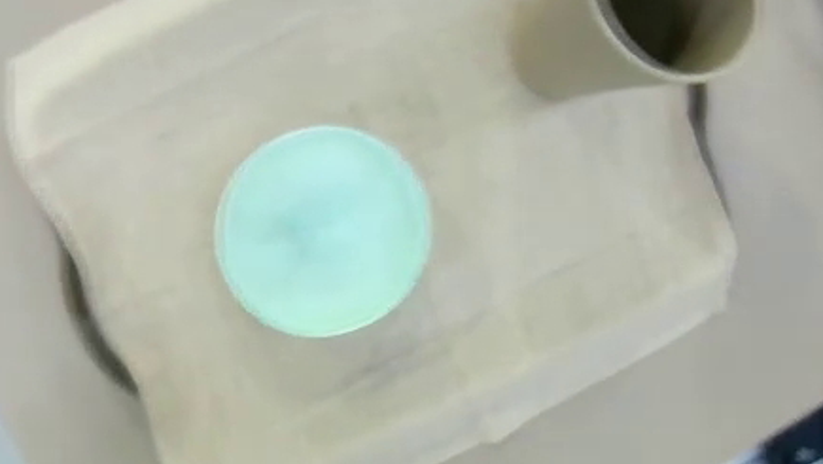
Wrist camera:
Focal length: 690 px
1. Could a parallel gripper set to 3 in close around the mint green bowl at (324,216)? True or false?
false
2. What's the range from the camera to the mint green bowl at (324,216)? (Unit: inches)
15.0
